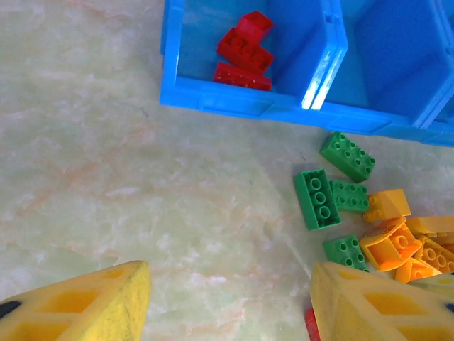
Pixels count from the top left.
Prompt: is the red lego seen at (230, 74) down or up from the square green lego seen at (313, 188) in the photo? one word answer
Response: up

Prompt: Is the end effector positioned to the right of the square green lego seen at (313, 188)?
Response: no

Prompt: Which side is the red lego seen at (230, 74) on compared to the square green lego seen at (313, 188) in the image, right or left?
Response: left

